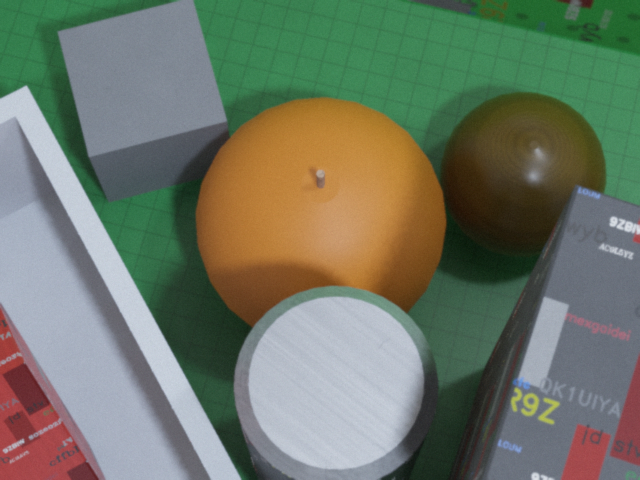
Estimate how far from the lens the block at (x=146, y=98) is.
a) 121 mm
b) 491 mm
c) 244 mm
b
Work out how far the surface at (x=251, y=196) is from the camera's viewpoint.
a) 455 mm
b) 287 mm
a
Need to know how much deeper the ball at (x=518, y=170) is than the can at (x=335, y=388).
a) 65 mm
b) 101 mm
b
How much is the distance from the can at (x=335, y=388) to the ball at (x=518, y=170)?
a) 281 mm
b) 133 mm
b
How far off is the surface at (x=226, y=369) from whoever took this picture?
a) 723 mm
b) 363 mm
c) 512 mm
c
